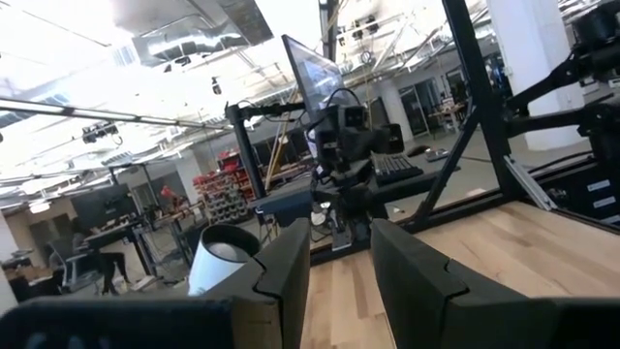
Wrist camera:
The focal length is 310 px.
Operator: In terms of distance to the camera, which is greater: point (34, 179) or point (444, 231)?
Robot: It would be point (34, 179).
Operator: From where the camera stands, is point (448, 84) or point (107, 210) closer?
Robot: Point (107, 210) is nearer.
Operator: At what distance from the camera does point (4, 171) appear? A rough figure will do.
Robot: Depth: 4.4 m.
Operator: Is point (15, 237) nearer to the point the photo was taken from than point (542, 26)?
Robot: no
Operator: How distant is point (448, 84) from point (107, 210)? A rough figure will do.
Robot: About 5.2 m apart.
